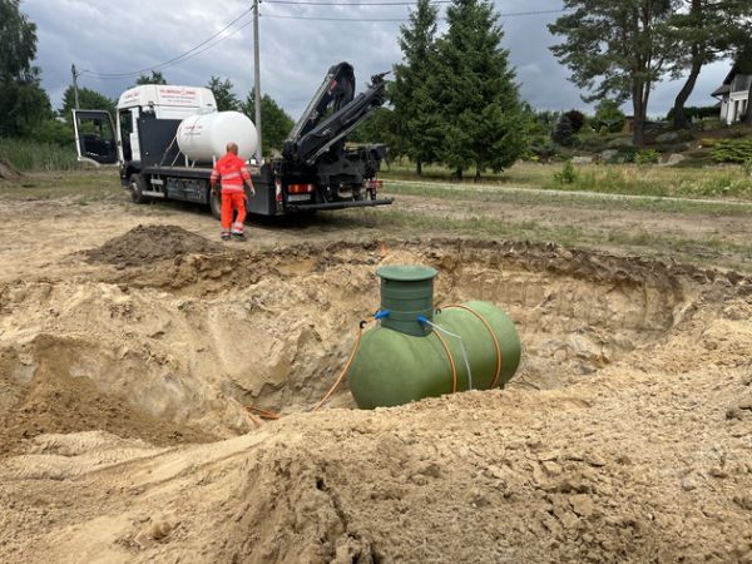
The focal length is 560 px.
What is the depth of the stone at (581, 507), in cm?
283.2
